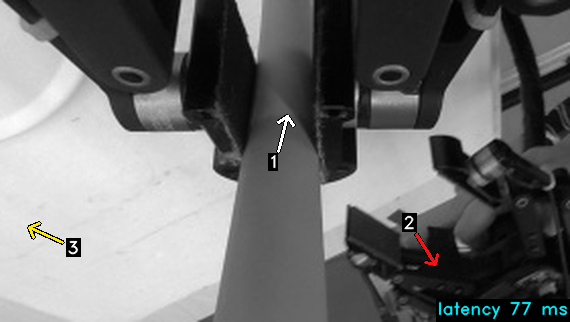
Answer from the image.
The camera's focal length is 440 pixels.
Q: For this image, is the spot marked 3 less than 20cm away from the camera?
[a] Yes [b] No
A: b
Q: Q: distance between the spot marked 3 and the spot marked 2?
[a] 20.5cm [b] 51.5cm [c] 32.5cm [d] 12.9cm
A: c
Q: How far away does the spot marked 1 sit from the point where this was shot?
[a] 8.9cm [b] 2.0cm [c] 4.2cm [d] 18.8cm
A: a
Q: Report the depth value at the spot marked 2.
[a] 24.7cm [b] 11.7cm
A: a
